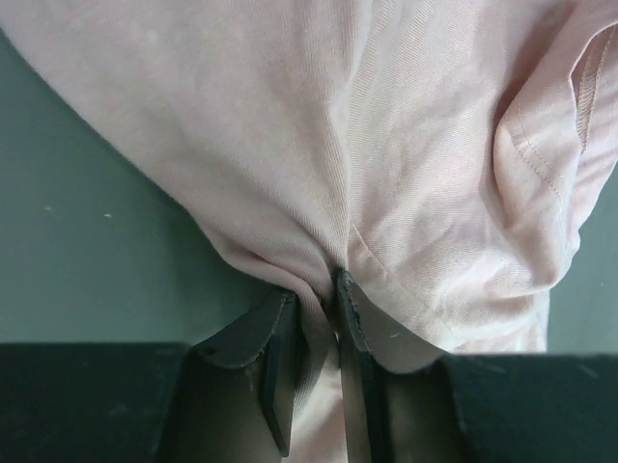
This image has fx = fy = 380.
From the fingertips, how far forward (along the gripper axis) is the pale pink cloth at pixel (419, 145)?
4.6 centimetres or so.
is the pale pink cloth at pixel (419, 145) left of the jaws
Answer yes or no.
no
